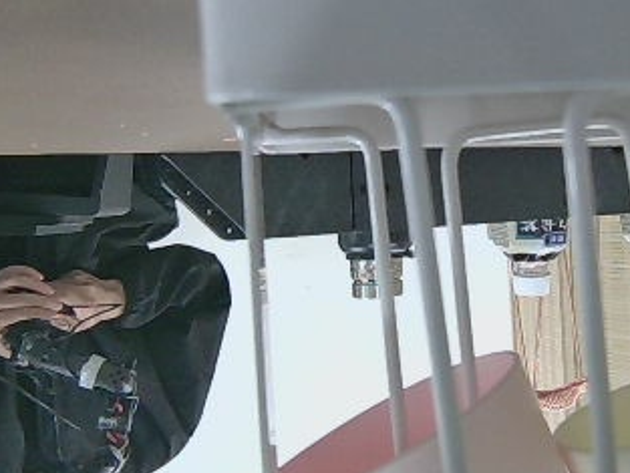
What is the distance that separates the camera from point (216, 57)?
10.5 centimetres

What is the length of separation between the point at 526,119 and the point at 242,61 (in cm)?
13.5

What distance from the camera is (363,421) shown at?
0.25m

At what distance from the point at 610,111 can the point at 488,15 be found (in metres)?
0.14

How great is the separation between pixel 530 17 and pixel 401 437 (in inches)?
4.94

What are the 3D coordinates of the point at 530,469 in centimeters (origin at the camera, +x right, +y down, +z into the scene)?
(4.6, 5.1, 19.9)

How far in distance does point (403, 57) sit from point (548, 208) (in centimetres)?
51.3

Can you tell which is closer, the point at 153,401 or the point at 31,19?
the point at 31,19

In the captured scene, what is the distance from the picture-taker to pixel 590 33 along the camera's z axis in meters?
0.10

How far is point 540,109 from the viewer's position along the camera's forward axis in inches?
8.88

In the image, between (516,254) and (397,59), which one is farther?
(516,254)

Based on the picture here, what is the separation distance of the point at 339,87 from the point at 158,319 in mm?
1439

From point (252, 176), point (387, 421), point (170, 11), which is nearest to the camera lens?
point (170, 11)

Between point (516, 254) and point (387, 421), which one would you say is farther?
point (516, 254)

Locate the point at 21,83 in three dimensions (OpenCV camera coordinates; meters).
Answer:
(-0.060, -0.031, 0.202)

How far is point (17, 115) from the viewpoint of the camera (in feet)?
0.87

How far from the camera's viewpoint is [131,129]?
32.5 cm

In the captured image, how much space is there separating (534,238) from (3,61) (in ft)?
1.91

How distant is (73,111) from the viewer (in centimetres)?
26.5

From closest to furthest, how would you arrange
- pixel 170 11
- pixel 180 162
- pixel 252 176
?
pixel 170 11
pixel 252 176
pixel 180 162

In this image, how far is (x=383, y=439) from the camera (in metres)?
0.24

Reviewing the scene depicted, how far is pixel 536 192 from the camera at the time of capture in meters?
0.59

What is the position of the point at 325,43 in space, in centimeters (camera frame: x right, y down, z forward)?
(0.1, -2.1, 10.4)
